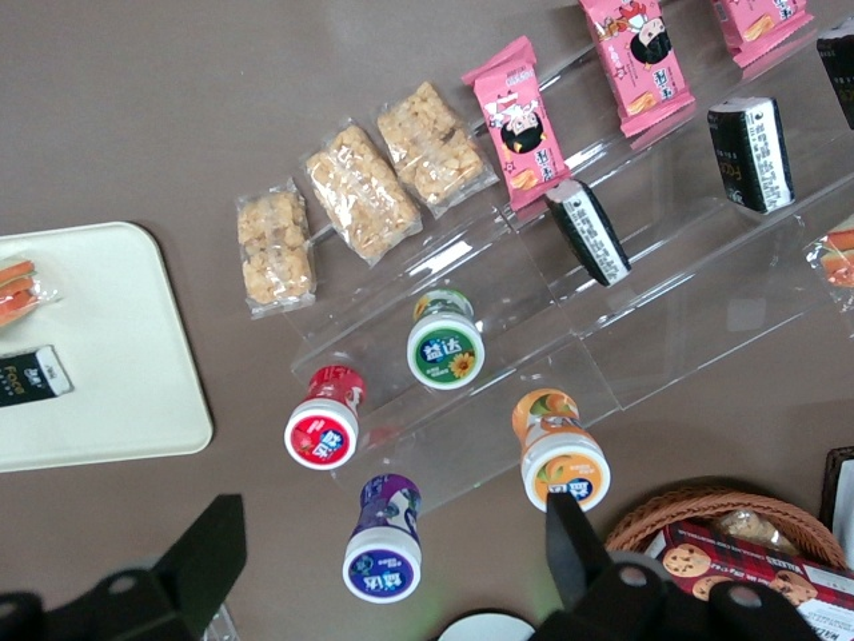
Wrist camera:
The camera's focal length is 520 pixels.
Projected onto the approach axis, the distance from the fingertips to the green gum at column 446, row 350 comes to 21.4cm.
Relative to the end effector, the green gum at column 446, row 350 falls on the right.
